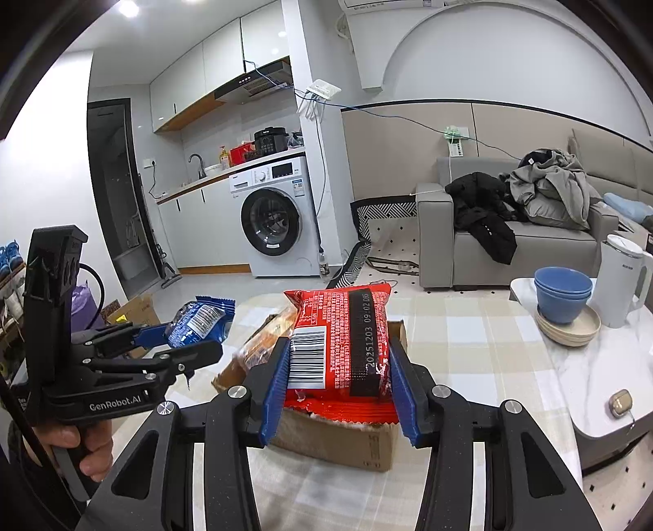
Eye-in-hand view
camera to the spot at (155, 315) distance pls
4.6 ft.
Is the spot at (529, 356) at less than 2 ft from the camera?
Yes.
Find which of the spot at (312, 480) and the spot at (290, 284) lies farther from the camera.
The spot at (290, 284).
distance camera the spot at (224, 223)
6.8 ft.
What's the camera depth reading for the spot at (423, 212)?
4.3 ft.
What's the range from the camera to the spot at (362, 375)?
0.3 ft.
